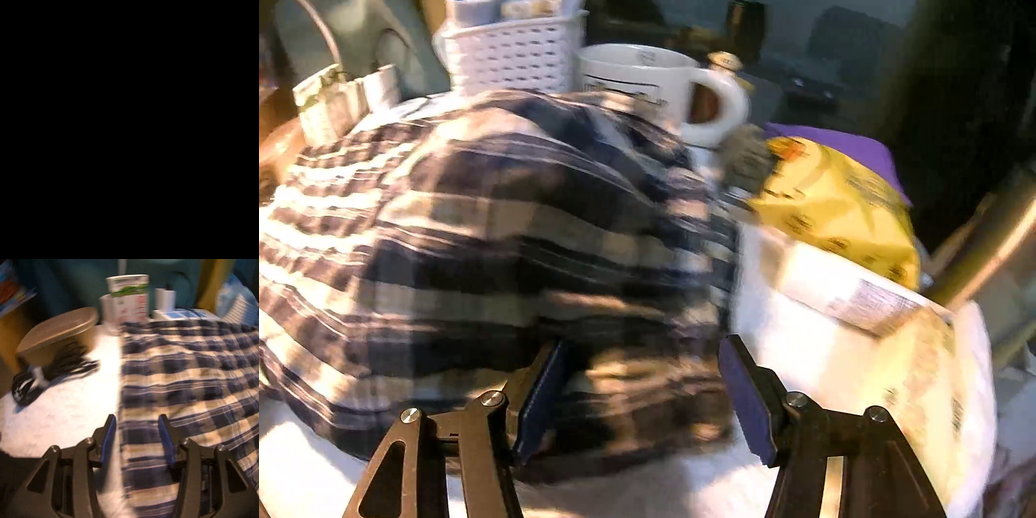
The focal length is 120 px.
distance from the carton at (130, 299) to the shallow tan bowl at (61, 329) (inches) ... 5.8
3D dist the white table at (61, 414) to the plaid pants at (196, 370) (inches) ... 7.0
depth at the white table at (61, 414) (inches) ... 5.1
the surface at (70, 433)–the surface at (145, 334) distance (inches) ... 7.0
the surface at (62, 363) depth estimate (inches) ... 6.5
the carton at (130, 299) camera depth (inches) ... 6.9
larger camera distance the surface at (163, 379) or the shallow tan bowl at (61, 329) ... shallow tan bowl at (61, 329)
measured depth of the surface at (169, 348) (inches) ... 6.4
